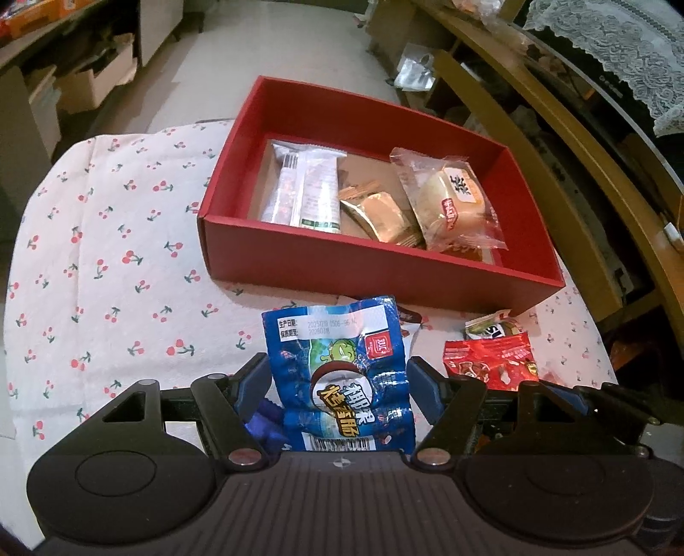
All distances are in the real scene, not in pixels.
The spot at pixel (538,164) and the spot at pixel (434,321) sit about 359 millimeters from each other.
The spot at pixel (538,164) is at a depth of 411 millimeters.
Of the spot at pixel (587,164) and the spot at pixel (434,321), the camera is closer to the spot at pixel (434,321).
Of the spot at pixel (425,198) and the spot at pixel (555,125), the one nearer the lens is the spot at pixel (425,198).
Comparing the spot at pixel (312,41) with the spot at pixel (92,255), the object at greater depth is the spot at pixel (312,41).
